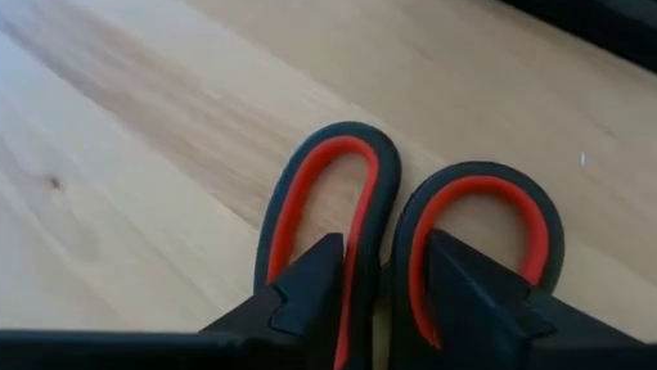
Operator: Taking 5cm as the threshold, is the spot at (472, 302) beyond it from the camera? Answer yes or no.
Robot: Yes.
Operator: How long would a straight line from the scissors located at (408, 221) to the spot at (188, 248) be? No need to be exact.
Robot: Best guess: 5cm.
Operator: What's the depth to the scissors located at (408, 221)? No need to be exact.
Robot: Somewhere near 9cm.
